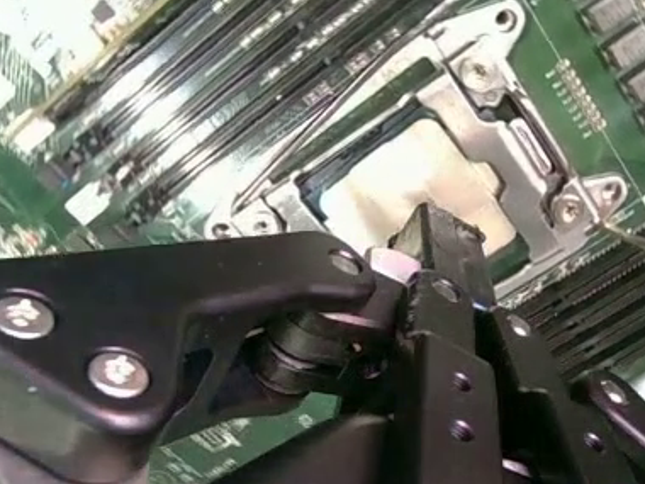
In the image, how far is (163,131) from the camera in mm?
182

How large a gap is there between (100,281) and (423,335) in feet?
0.15

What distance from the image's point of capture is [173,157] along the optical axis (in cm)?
18.5

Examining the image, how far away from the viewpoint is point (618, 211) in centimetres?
18.6

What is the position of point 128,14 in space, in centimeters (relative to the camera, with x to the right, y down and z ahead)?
(-4.7, -5.6, 17.3)

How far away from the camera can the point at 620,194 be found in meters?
0.18

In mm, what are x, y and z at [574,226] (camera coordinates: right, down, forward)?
(72, -4, 185)

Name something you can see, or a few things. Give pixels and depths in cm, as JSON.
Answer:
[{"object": "cpu", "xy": [391, 194], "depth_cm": 17.9}]

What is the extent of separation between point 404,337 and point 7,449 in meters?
0.06

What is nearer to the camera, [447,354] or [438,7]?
[447,354]

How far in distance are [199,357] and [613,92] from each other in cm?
13.2

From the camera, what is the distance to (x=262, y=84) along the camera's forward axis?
17.6cm

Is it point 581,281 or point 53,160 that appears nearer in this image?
point 53,160

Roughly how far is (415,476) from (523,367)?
46 millimetres

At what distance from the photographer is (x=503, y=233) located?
0.597ft

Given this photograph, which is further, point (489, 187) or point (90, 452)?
point (489, 187)

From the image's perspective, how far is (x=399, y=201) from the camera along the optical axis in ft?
0.59

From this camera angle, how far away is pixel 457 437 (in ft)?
0.27
